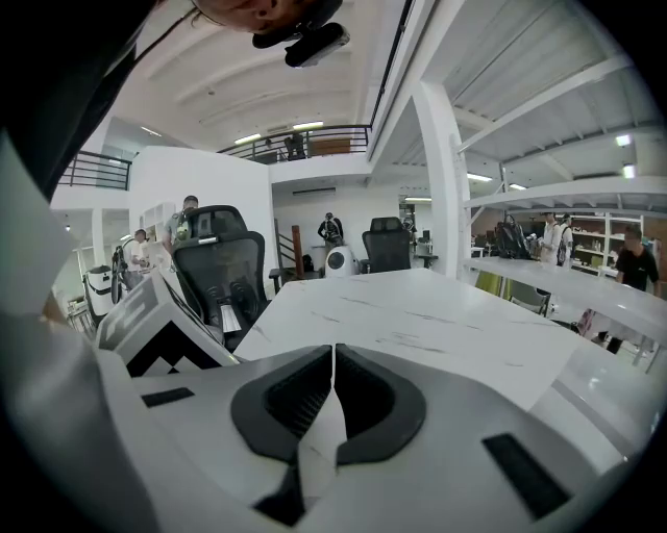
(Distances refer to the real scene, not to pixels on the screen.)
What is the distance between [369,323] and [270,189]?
90.00 inches

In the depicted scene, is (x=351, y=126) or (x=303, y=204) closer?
(x=351, y=126)

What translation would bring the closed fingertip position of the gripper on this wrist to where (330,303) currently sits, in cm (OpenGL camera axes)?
(0.0, -5.7, -35.2)

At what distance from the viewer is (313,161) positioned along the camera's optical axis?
3109mm

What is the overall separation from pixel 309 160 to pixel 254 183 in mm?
1783

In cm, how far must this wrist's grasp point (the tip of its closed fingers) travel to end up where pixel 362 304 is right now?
34.1

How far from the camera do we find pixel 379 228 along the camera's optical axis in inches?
63.48

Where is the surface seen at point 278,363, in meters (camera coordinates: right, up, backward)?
(-0.030, -0.053, -0.075)

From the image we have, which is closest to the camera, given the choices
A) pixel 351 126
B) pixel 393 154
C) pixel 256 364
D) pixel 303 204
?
pixel 256 364

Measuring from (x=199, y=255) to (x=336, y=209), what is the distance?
13.198ft

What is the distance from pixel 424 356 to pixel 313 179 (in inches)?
152.07

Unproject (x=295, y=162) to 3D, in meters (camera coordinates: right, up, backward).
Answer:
(-0.848, 2.319, -3.112)

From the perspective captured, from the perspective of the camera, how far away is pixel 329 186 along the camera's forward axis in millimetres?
4066

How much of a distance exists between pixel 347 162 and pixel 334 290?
351.4cm

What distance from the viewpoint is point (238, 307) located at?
0.828 meters

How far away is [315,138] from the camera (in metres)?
3.160

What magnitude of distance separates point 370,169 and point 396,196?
1525 millimetres

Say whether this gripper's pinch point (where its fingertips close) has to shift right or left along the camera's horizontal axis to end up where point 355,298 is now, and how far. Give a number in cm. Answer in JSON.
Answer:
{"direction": "right", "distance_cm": 7.6}

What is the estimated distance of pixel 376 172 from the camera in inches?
126.12

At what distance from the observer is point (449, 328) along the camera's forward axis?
26.8cm

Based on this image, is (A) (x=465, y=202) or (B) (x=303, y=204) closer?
(A) (x=465, y=202)

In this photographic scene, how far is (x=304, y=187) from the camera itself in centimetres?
401.7

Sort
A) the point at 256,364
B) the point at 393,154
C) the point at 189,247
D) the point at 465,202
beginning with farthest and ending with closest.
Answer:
1. the point at 393,154
2. the point at 465,202
3. the point at 189,247
4. the point at 256,364

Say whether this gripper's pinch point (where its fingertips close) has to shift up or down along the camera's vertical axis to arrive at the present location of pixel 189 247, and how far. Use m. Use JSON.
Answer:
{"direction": "up", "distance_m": 0.148}

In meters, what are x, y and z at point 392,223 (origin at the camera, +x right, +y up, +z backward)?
(0.626, 0.459, -1.589)

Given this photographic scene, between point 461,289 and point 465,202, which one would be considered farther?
point 465,202

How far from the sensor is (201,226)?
0.594m
